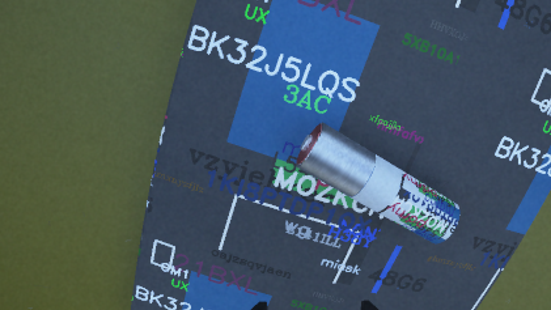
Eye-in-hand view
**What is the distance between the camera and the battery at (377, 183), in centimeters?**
11.1 centimeters

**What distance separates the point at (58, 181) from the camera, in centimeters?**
14.9 centimeters

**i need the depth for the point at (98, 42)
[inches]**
5.0 inches

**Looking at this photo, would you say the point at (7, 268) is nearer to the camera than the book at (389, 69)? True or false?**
false

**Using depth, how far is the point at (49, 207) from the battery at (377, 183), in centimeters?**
12.9 centimeters

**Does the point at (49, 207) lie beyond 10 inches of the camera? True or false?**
false

